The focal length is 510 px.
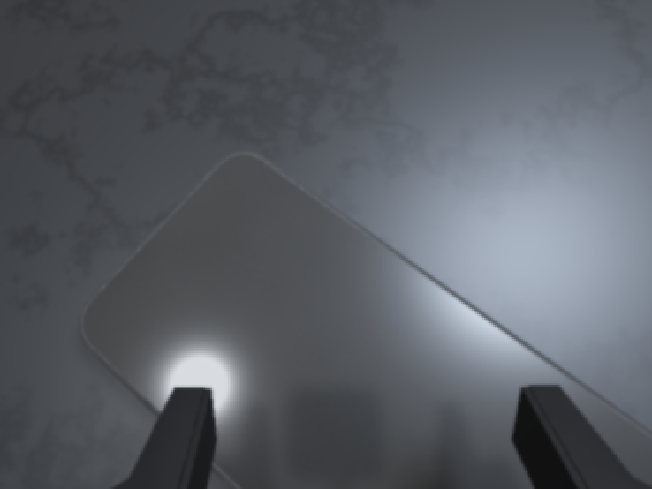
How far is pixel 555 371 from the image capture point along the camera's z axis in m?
0.135

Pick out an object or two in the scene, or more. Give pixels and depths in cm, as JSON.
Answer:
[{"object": "phone", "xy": [371, 422], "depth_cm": 13.1}]

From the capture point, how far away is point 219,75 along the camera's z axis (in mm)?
175

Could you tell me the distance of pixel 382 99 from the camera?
171mm

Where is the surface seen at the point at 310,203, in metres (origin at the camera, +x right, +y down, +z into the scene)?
(-0.005, -0.012, 0.150)

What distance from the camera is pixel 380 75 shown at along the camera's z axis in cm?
17.4

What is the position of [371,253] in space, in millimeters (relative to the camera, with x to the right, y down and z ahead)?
(13, 2, 145)

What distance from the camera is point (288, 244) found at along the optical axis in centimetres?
14.6

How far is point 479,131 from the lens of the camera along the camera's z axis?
16.6cm

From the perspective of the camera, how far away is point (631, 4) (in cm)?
18.2

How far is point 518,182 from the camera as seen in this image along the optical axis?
160 mm
